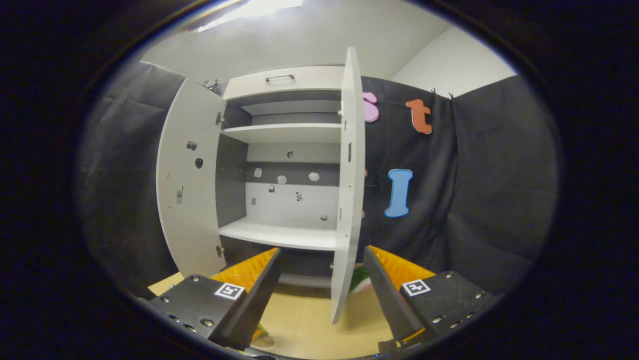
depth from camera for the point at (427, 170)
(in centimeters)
approximately 79.4cm
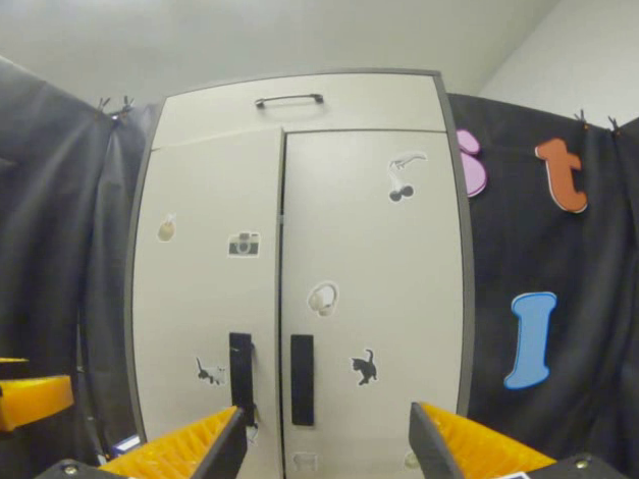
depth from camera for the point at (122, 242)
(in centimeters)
approximately 91.7cm
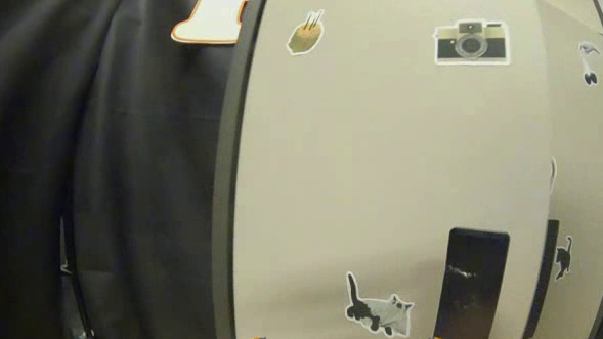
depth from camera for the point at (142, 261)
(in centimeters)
approximately 62.4cm
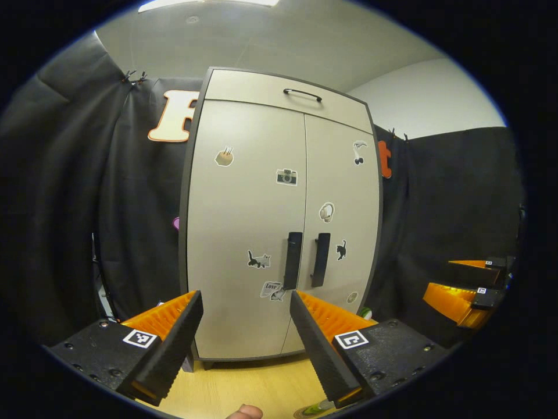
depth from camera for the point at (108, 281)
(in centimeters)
approximately 45.2cm
